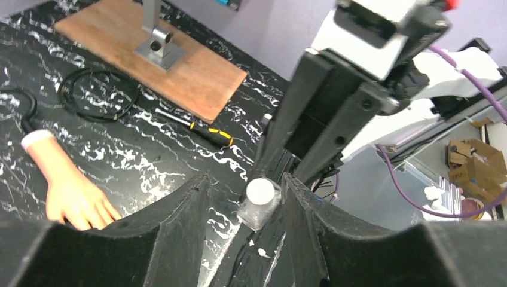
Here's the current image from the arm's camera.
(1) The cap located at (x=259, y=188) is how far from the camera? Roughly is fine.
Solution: 15 cm
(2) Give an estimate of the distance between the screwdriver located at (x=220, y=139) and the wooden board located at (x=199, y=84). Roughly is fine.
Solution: 18 cm
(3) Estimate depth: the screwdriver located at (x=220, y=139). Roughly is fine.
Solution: 61 cm
